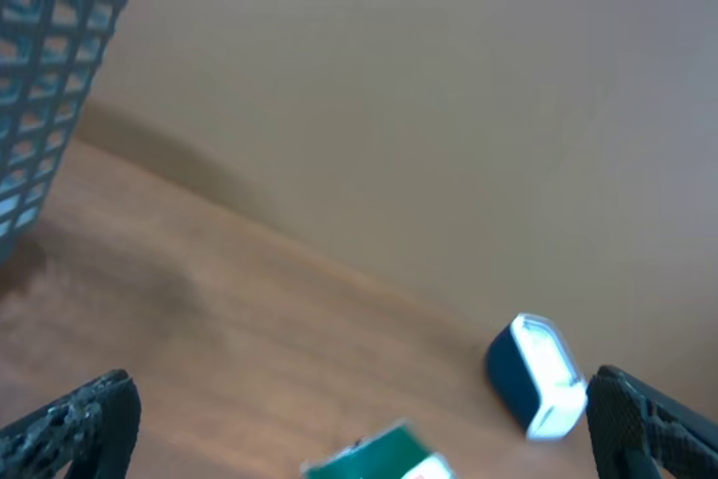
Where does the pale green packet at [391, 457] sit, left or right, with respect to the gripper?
Right.
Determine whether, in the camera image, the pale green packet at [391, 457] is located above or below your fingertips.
Below.
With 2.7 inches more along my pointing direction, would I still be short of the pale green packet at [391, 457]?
Yep.
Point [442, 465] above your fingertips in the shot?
Nope.
